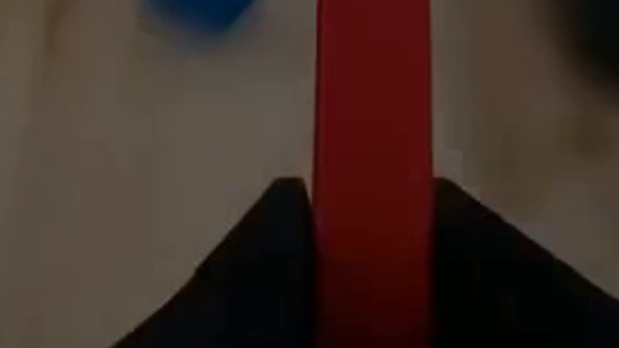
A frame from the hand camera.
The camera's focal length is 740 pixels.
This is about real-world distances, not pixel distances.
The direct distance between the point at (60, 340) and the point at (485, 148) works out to 13 centimetres.
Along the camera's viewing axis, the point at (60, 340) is 18 centimetres out.
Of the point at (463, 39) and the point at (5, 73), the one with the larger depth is the point at (463, 39).
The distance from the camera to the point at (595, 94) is 25 centimetres.
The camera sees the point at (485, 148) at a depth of 23 centimetres.
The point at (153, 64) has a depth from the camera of 23 centimetres.
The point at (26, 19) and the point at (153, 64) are 4 centimetres apart.
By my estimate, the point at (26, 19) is 23 centimetres from the camera.
